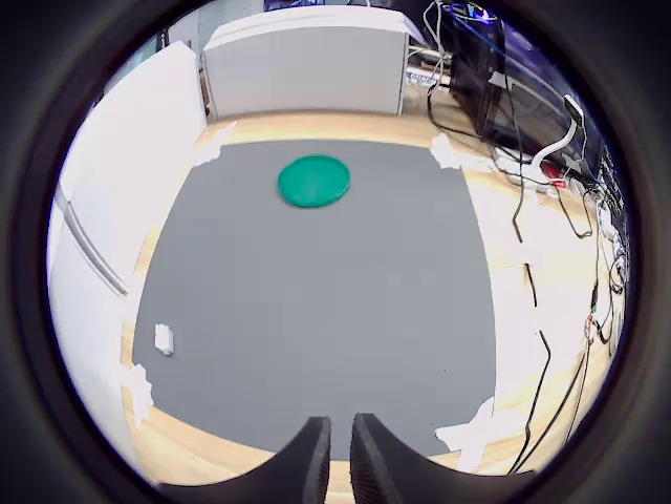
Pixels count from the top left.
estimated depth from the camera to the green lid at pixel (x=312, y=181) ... 34.1cm.
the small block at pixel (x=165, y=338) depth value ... 22.7cm.
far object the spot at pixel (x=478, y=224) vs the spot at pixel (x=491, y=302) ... The spot at pixel (x=478, y=224).
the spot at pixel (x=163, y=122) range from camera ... 29.2cm.
